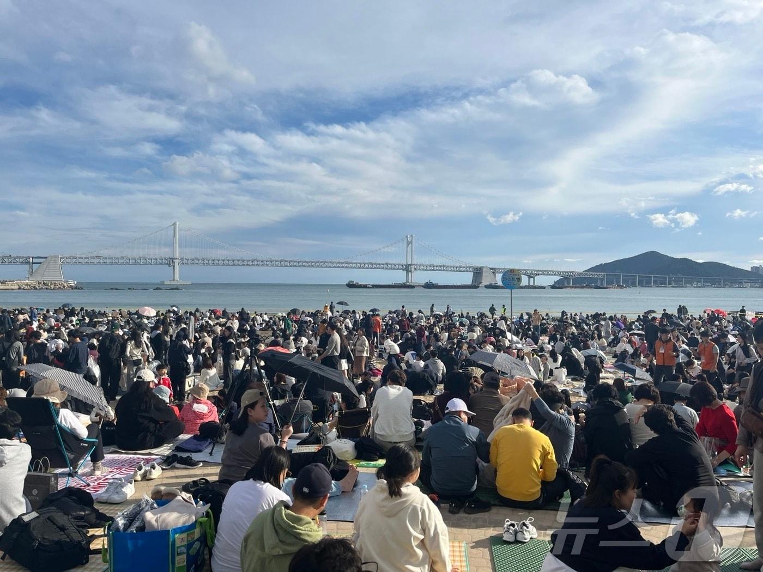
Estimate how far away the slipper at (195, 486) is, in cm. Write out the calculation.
Edge pixels: (184, 491), (205, 478)
Real size across the view ≈ 18.1 cm
Size in pixels = √((205 − 184)² + (491 − 478)²) = 25 px
Focal length ≈ 520 px
Distance = focal length × real size ÷ size in pixels = 520 × 18.1 ÷ 25 = 376.5 cm
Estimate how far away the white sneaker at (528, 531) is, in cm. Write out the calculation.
Edge pixels: (529, 517), (529, 541)
Real size across the view ≈ 17.5 cm
Size in pixels = 541 − 517 = 24 px
Distance = focal length × real size ÷ size in pixels = 520 × 17.5 ÷ 24 = 379.2 cm
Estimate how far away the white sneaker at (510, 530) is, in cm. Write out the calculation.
Edge pixels: (509, 519), (505, 541)
Real size across the view ≈ 16.0 cm
Size in pixels = √((509 − 505)² + (541 − 519)²) = 22 px
Distance = focal length × real size ÷ size in pixels = 520 × 16.0 ÷ 22 = 378.2 cm
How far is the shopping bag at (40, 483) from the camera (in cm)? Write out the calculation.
Edge pixels: (37, 459), (37, 509)
Real size across the view ≈ 37.2 cm
Size in pixels = 509 − 459 = 50 px
Distance = focal length × real size ÷ size in pixels = 520 × 37.2 ÷ 50 = 386.9 cm
